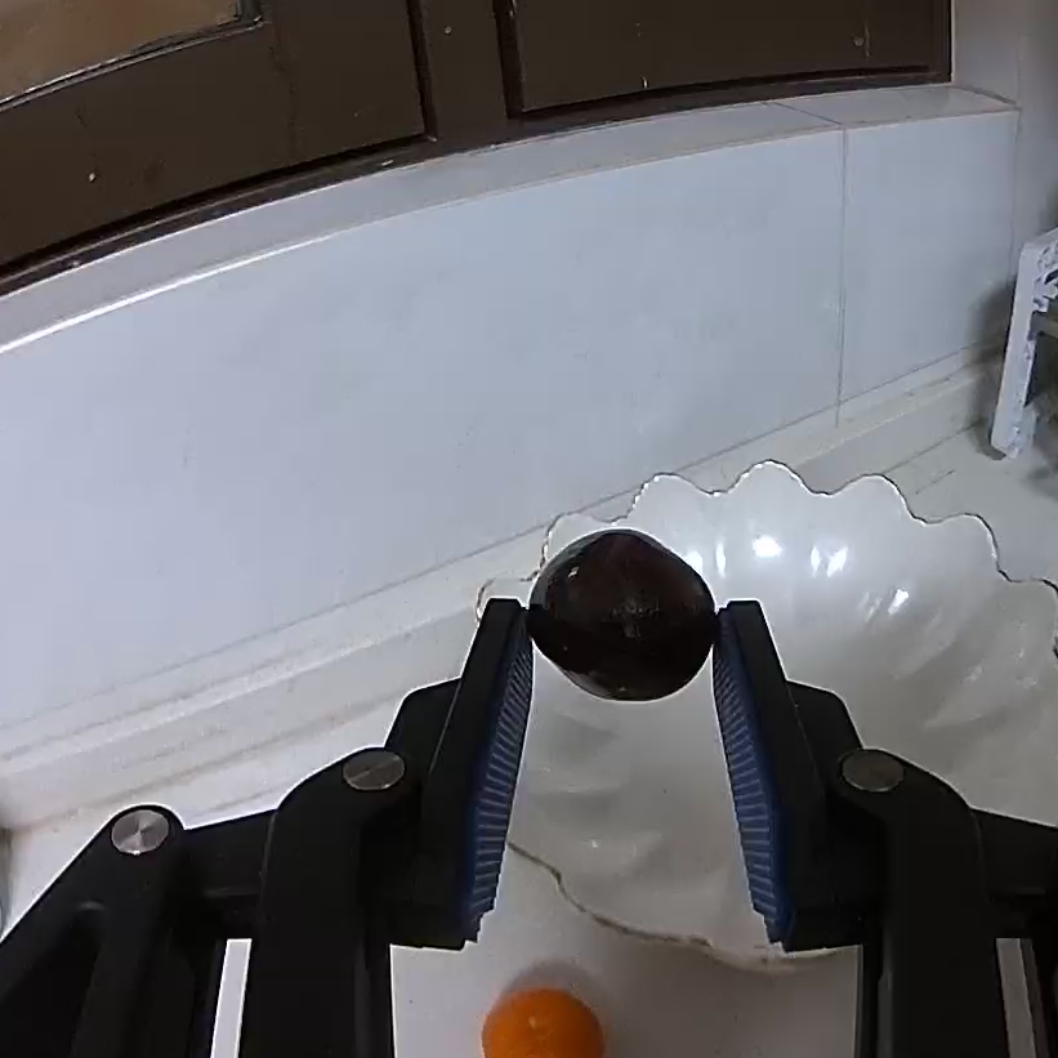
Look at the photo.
I'd like to know the width of the dark plum.
(A) 52 millimetres (B) 30 millimetres
Answer:
B
From where the camera stands, is the white scalloped bowl or the dark plum closer?
(A) the dark plum (B) the white scalloped bowl
Answer:
A
